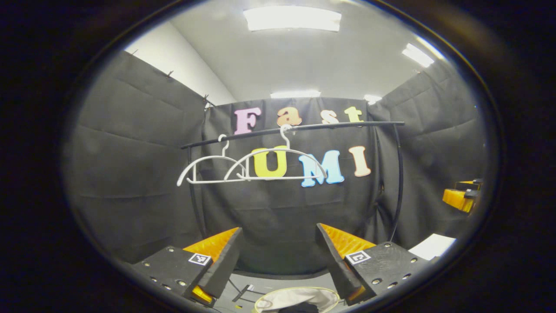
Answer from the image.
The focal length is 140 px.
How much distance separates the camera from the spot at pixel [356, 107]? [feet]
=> approx. 4.0 feet
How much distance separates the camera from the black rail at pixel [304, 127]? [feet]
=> approx. 1.5 feet
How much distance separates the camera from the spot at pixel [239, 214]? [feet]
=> approx. 3.4 feet
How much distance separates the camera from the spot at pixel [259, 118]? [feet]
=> approx. 4.5 feet
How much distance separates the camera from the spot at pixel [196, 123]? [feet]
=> approx. 4.0 feet
